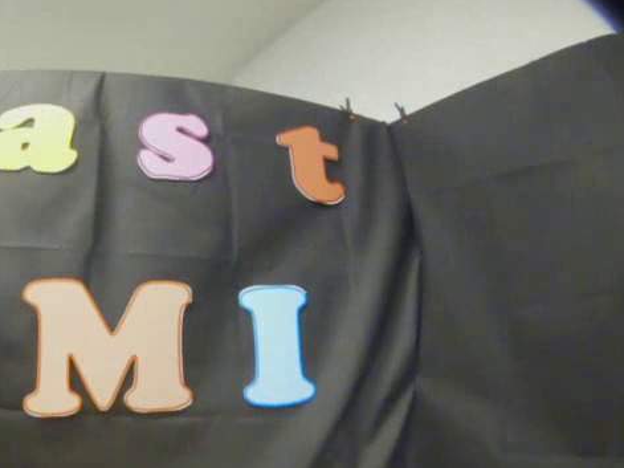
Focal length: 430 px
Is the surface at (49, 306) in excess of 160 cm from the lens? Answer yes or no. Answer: no
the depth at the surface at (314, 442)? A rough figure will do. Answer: 86 cm
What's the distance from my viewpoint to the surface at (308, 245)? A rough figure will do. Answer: 109 cm
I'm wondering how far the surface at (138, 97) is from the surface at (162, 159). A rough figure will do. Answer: 24 cm
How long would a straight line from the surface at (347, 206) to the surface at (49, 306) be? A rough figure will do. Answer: 84 cm
